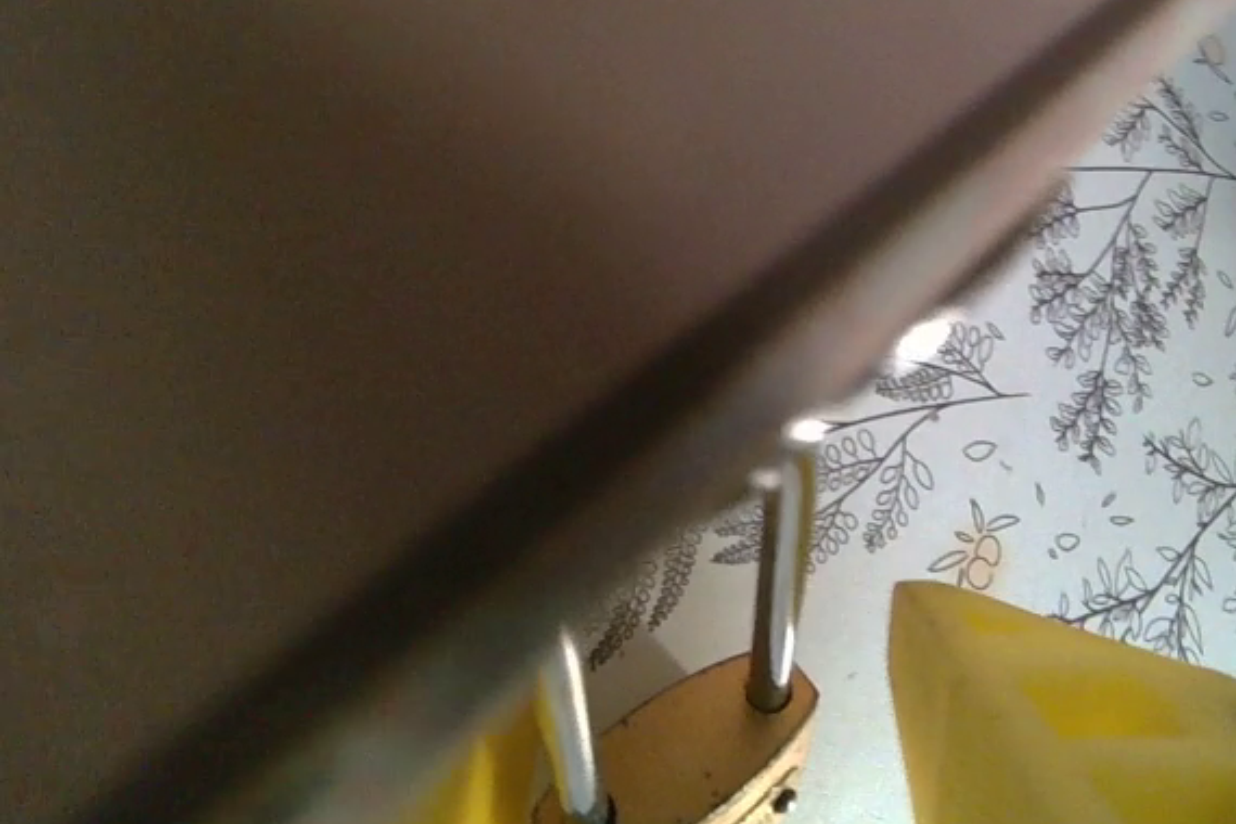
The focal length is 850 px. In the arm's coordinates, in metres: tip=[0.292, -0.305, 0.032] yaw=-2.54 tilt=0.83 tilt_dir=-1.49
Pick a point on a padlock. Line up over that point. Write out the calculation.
Padlock: pixel (692, 766)
Spot straight below the gripper: (717, 629)
Error right in the image: about -0.007 m
Error up in the image: about -0.011 m
Image right, in the arm's axes = (cos(yaw), sin(yaw)) = (cos(-2.54), sin(-2.54)) = (-0.824, -0.566)
Image up, in the arm's axes = (-sin(yaw), cos(yaw)) = (0.566, -0.824)
Move = error right * image right + error up * image up = -0.007 * (-0.824, -0.566) + (-0.011) * (0.566, -0.824) = (0.000, 0.013) m
Goal = tip + move = (0.292, -0.305) + (0.000, 0.013) = (0.292, -0.292) m
Distance to move = sqrt(0.000^2 + 0.013^2) = 0.013 m
Already lined up (within 0.02 m)? 0.013 < 0.02, so yes
